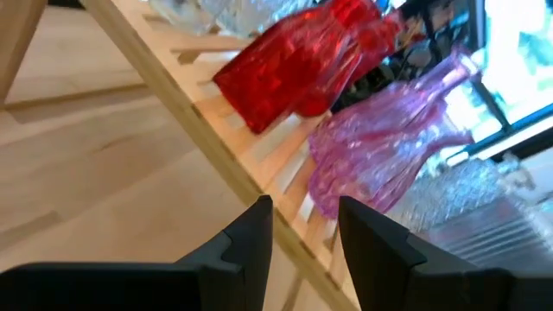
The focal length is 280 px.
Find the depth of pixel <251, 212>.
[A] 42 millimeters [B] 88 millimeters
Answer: B
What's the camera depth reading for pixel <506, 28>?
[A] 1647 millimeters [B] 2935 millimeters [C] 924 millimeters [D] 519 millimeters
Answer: B
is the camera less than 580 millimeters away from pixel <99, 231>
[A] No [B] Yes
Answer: B
